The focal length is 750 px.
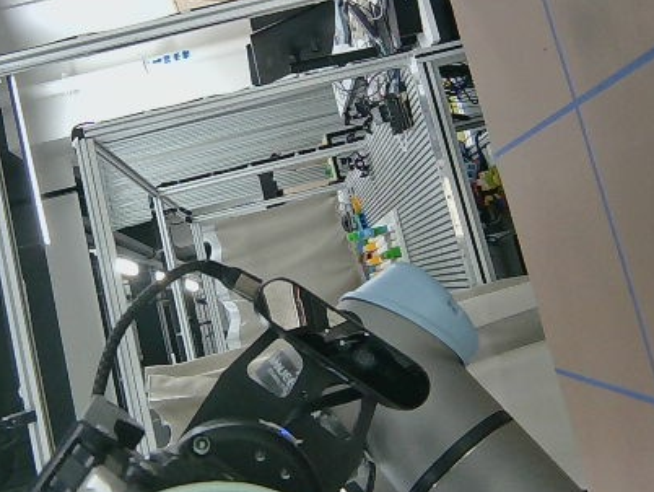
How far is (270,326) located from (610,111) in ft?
2.305

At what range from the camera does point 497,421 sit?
0.455 metres

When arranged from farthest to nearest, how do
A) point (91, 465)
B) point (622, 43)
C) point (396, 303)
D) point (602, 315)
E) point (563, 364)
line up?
point (563, 364), point (602, 315), point (622, 43), point (396, 303), point (91, 465)

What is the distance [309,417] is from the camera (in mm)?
360

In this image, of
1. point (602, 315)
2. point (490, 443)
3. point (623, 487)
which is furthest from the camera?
point (623, 487)

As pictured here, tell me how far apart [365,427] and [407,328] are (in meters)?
0.133

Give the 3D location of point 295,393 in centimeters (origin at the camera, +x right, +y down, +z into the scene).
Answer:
(-1.5, 6.9, 36.1)

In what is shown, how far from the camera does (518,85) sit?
1.207 metres

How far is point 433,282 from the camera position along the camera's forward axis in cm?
51.6

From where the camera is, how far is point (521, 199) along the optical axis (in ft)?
4.388

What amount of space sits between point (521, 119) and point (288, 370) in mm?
966

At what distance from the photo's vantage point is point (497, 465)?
0.439m

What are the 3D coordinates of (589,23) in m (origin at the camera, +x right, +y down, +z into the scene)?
(0.316, -0.269, 0.915)

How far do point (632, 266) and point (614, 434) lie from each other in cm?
34.8

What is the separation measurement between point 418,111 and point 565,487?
5.808 feet

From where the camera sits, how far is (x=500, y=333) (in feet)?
6.332

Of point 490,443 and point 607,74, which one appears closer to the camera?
point 490,443

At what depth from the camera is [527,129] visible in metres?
1.210

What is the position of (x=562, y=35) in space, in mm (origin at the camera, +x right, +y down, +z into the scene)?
(309, -278, 998)

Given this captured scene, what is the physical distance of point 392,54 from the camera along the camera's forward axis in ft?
7.535

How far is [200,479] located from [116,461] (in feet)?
0.152

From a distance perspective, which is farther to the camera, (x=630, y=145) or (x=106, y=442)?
(x=630, y=145)

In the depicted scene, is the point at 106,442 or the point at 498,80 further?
the point at 498,80
